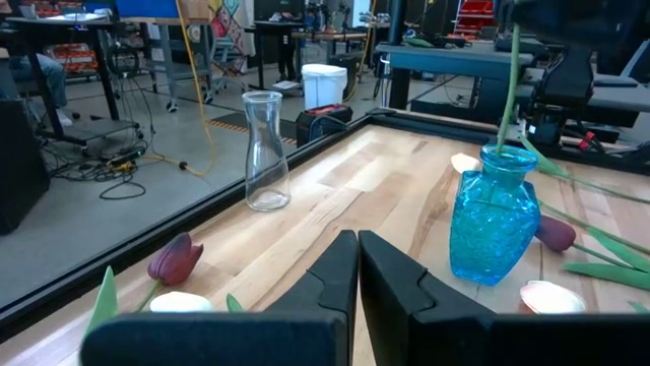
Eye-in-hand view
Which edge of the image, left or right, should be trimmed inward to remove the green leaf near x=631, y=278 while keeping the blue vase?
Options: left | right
right
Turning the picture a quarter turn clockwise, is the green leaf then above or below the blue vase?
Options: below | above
below
